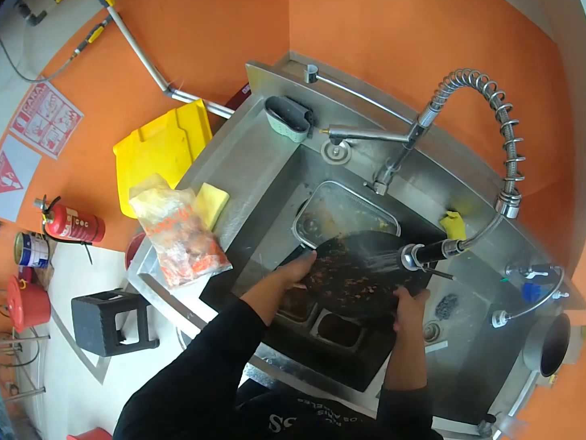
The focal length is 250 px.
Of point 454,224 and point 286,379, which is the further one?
point 454,224

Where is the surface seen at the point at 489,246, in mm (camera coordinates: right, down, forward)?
(644, 88, 620)

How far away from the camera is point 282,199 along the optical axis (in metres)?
0.922

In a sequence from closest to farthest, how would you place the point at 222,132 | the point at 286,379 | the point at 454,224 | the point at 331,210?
the point at 286,379, the point at 454,224, the point at 222,132, the point at 331,210

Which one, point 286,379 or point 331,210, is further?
point 331,210

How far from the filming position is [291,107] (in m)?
0.619

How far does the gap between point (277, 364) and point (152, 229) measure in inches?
17.95

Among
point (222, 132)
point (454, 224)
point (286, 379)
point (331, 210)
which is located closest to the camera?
point (286, 379)

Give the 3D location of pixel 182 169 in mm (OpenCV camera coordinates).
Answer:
(-389, -175, 795)

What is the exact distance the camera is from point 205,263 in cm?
56.5

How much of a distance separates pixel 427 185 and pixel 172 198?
682mm

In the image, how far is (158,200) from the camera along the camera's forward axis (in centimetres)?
55.2

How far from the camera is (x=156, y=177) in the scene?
1.866ft

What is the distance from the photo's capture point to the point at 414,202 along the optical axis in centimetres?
61.7

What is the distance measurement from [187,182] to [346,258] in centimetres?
48.9

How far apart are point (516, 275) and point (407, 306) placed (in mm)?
512

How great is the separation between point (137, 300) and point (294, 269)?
108.6 cm

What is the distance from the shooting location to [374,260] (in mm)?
604

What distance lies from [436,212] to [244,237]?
654mm

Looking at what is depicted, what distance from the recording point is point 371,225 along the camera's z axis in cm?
77.3

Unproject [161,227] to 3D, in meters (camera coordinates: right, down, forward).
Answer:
(-0.325, 0.019, 0.548)

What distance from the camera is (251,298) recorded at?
1.540 ft
